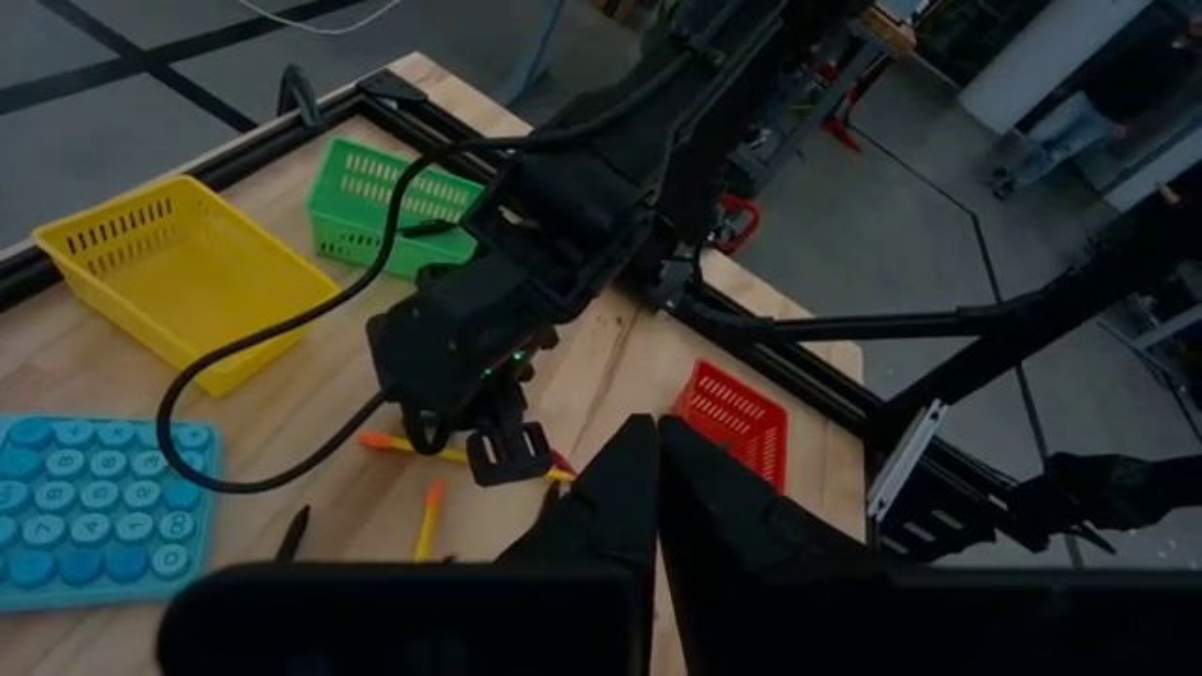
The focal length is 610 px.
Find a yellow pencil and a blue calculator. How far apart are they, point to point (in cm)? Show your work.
Yellow pencil: pixel (436, 491), depth ~ 46.0 cm
Blue calculator: pixel (106, 519), depth ~ 33.4 cm
Difference in the image plane ~ 15.0 cm
Depth difference = 46.0 - 33.4 = 12.6 cm
Straight-line distance = sqrt(difference in the image plane**2 + depth difference**2) = sqrt(15.0**2 + 12.6**2) = 19.6 cm
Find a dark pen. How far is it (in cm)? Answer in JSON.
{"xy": [290, 545], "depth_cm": 39.0}
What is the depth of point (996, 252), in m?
4.292
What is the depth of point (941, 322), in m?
0.632
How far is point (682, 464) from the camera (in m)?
0.084
